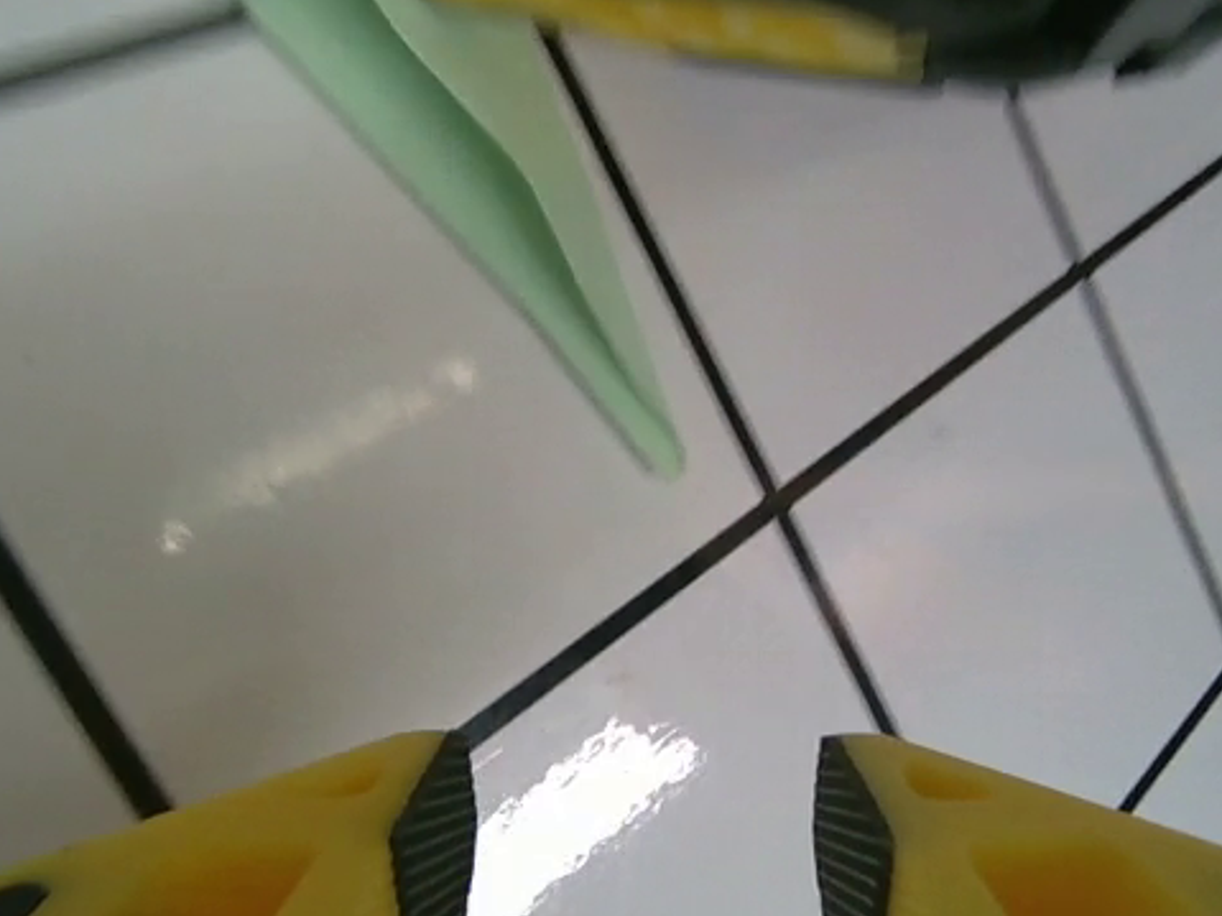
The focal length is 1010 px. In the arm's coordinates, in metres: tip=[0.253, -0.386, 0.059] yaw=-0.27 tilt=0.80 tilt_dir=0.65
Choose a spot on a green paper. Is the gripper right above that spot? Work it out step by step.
Green paper: pixel (445, 93)
Spot straight below the gripper: (439, 710)
Offset right in the picture ≈ -0.003 m
Offset up in the picture ≈ 0.088 m
Picture right, in the arm's axes = (cos(yaw), sin(yaw)) = (cos(-0.27), sin(-0.27)) = (0.964, -0.267)
Picture up, in the arm's axes = (-sin(yaw), cos(yaw)) = (0.267, 0.964)
Move = offset right × picture right + offset up × picture up = -0.003 × (0.964, -0.267) + 0.088 × (0.267, 0.964) = (0.021, 0.086) m
New position = tip + move = (0.253, -0.386) + (0.021, 0.086) = (0.274, -0.300) m
Distance to move = √(0.021² + 0.086²) = 0.089 m
Lined up (within 0.02 m)? 0.089 ≥ 0.02, so no
